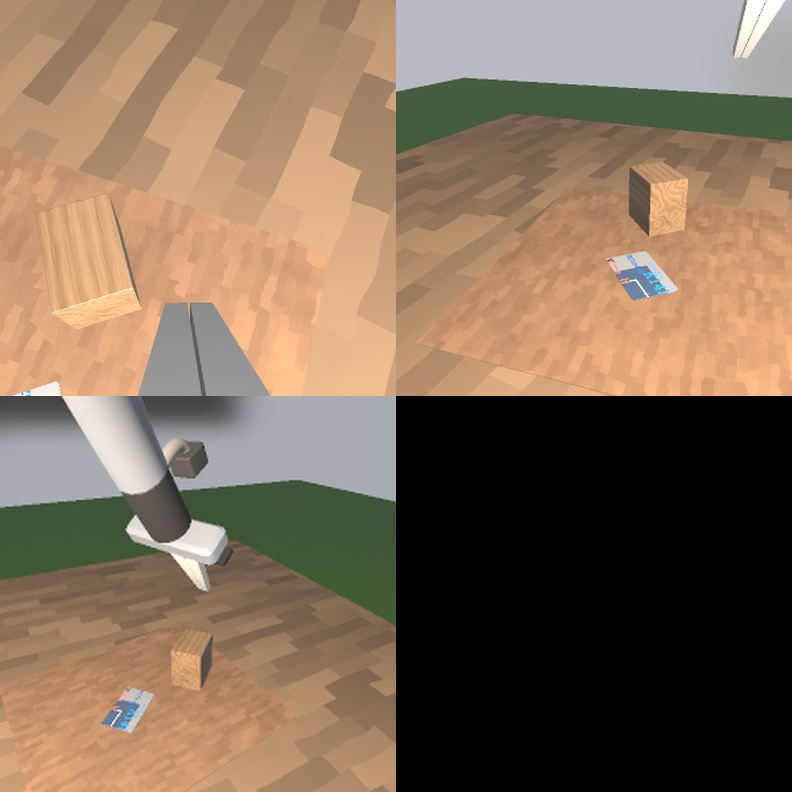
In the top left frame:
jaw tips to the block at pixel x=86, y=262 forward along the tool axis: 16.3 centimetres
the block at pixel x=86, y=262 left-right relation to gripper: left
